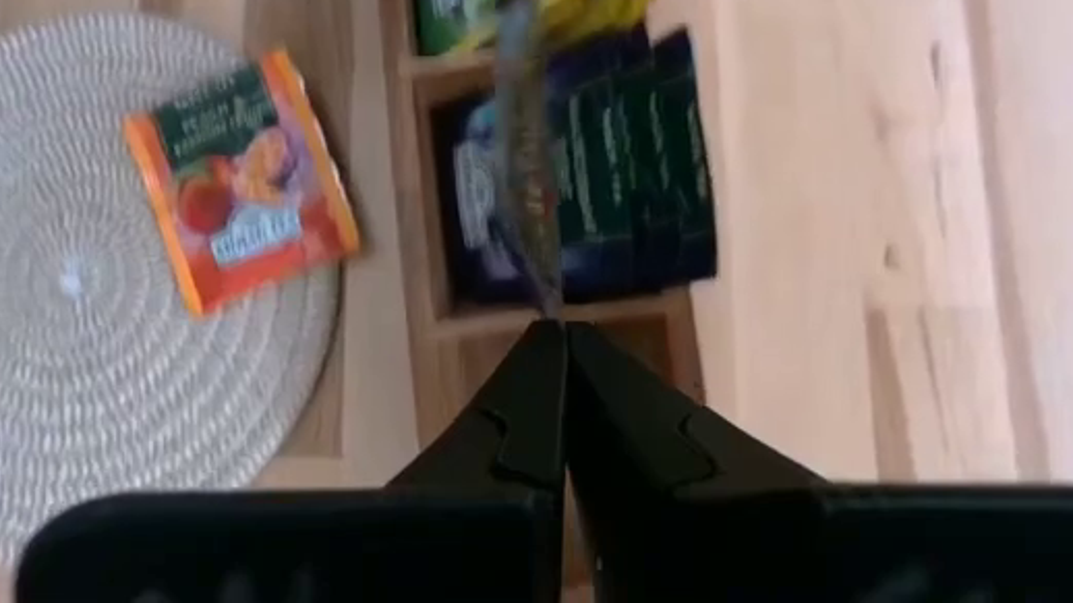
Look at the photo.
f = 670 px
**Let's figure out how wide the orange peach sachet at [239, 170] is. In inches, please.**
Somewhere near 2.6 inches.

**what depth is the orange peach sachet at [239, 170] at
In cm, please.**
It's about 23.6 centimeters away.

